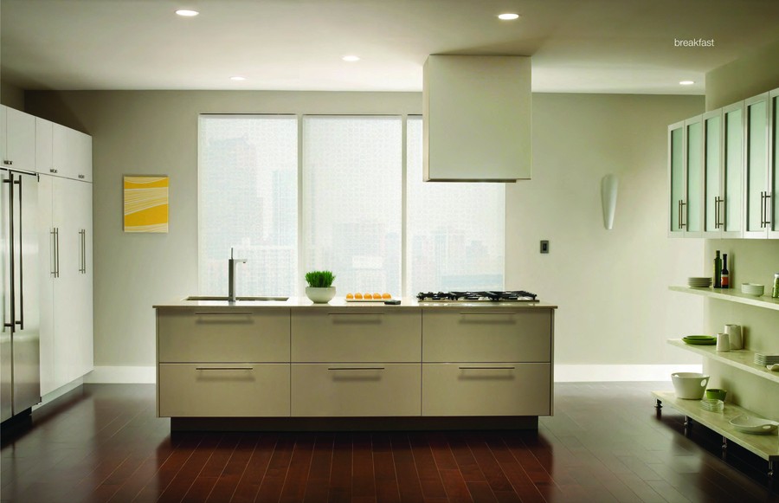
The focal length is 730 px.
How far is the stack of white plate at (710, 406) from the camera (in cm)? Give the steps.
Edge pixels: (700, 404), (724, 405)
Real span ≈ 15.3 cm
Span in pixels = sqrt((724 - 700)^2 + (405 - 404)^2) = 24 px
Distance from the camera = focal length * real span / span in pixels = 730 * 15.3 / 24 = 465.4 cm
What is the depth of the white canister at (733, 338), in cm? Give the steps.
Edge pixels: (733, 324), (733, 350)
Real span ≈ 17.3 cm
Span in pixels = 350 - 324 = 26 px
Distance from the camera = focal length * real span / span in pixels = 730 * 17.3 / 26 = 485.7 cm
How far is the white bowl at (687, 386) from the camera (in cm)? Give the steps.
Edge pixels: (671, 379), (709, 379)
Real span ≈ 26.2 cm
Span in pixels = 709 - 671 = 38 px
Distance from the camera = focal length * real span / span in pixels = 730 * 26.2 / 38 = 503.3 cm
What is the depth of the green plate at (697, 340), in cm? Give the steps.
Edge pixels: (682, 340), (716, 340)
Real span ≈ 23.7 cm
Span in pixels = 716 - 682 = 34 px
Distance from the camera = focal length * real span / span in pixels = 730 * 23.7 / 34 = 508.9 cm
